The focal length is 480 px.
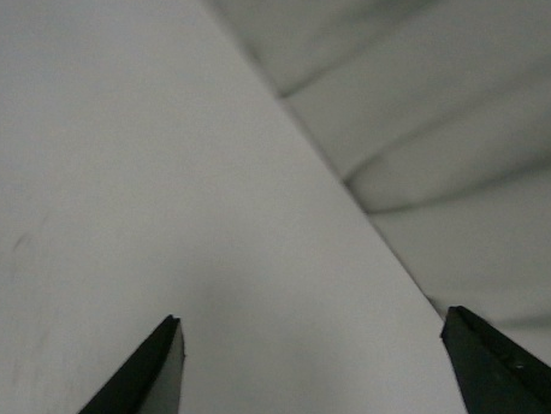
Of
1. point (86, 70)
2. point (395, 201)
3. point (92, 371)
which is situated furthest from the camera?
point (395, 201)

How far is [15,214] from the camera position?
9.94 inches

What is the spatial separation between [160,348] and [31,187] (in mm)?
217

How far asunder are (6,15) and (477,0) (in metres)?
0.285

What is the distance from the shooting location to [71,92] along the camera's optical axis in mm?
302

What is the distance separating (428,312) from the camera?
1.531 feet

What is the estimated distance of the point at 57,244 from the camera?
261 millimetres

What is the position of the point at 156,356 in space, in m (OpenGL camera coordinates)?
(-0.021, -0.026, -0.082)

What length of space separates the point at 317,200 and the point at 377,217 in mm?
60

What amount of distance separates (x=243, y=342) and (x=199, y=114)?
172 mm

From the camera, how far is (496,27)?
11.17 inches

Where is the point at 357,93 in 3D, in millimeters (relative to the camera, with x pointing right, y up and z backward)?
(62, 86, -365)

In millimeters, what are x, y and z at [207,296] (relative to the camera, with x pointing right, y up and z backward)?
(-45, -59, -314)

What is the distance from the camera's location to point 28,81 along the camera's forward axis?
0.938 feet

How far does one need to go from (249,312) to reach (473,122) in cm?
20.2

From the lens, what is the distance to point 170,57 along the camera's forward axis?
36.7 cm

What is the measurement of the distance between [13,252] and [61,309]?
0.130 ft

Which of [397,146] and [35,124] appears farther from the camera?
[397,146]

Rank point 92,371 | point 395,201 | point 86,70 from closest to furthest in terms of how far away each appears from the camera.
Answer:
point 92,371, point 86,70, point 395,201

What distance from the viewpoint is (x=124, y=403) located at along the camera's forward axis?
0.071 meters

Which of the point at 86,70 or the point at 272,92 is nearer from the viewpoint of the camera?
the point at 86,70

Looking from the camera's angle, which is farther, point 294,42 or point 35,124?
point 294,42

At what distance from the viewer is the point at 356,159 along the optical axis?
0.405 meters
